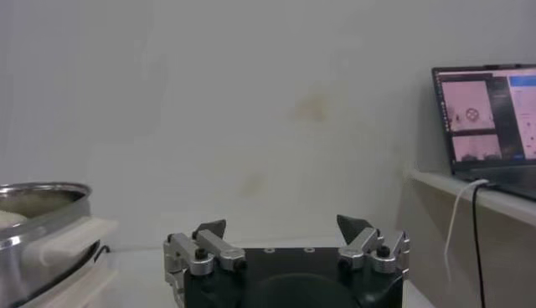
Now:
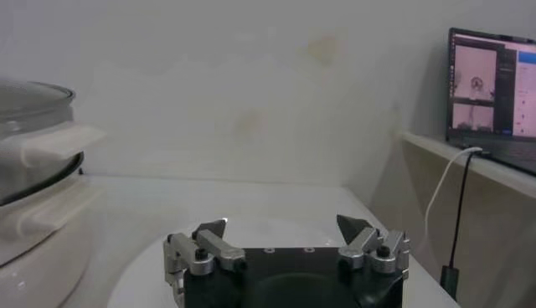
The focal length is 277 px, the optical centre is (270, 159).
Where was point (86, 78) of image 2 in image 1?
[109, 165]
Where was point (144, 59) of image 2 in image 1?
[156, 142]
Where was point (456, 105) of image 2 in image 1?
[455, 138]
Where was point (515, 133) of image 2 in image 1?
[528, 156]
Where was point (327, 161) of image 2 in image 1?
[337, 210]
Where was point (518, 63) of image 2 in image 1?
[511, 87]
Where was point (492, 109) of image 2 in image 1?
[495, 136]
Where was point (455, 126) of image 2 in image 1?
[459, 159]
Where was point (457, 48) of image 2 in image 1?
[444, 84]
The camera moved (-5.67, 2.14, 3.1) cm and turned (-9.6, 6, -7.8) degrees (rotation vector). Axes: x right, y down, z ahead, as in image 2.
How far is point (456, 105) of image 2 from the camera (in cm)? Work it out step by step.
Same point in image 1: (455, 138)
Lens distortion: small
Corrected for the turn = (455, 138) rotated by (9.6, -6, 7.8) degrees = (423, 116)
Shift in x = 423 - 456 = -33 px
Pixels from centre = 423 - 270 = 153 px
Depth = (focal length × move right - pixels from centre × move ahead) / shift = (277 × (-5.67) - 153 × 3.1) / (-33) = (-1570.59 - 474.3) / (-33) = -2044.89 / (-33) = 62.0 cm
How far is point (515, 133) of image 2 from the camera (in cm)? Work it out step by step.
Same point in image 1: (528, 156)
Lens distortion: small
Corrected for the turn = (528, 156) rotated by (9.6, -6, 7.8) degrees = (481, 142)
Shift in x = 481 - 515 = -34 px
Pixels from centre = 481 - 270 = 211 px
Depth = (focal length × move right - pixels from centre × move ahead) / shift = (277 × (-5.67) - 211 × 3.1) / (-34) = (-1570.59 - 654.1) / (-34) = -2224.69 / (-34) = 65.4 cm
